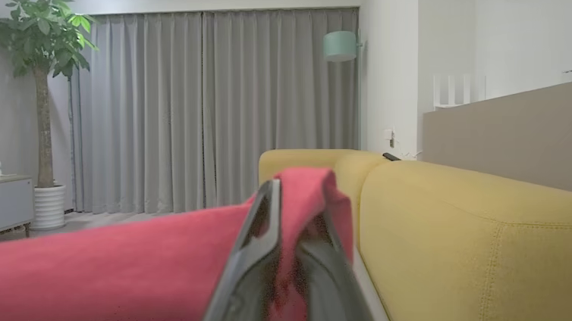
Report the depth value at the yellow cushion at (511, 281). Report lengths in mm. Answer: 513 millimetres.
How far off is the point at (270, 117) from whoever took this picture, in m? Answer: 3.704 metres.
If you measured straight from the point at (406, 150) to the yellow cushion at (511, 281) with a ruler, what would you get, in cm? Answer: 149.8 centimetres.
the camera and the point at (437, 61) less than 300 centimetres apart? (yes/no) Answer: Yes.
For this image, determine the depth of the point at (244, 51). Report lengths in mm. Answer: 3691 millimetres.
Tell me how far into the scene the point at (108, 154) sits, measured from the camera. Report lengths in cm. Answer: 377.9 centimetres.
